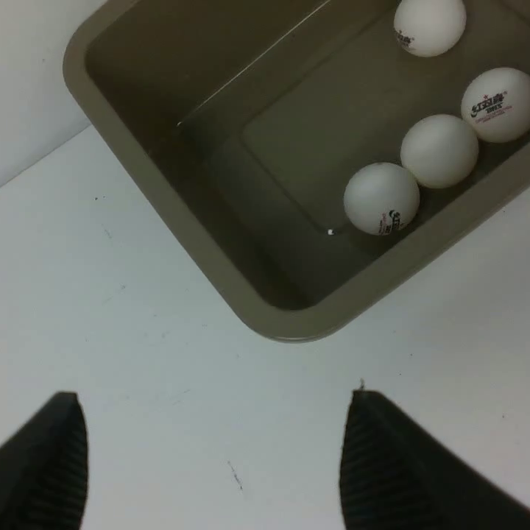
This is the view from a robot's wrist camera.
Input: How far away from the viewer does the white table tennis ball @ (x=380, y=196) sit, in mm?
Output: 355 millimetres
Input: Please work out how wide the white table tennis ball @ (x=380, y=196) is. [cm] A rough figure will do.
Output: 4 centimetres
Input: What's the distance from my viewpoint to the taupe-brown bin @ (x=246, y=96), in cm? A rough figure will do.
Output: 43 centimetres
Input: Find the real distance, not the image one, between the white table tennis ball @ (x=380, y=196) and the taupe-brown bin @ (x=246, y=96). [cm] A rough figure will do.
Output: 12 centimetres
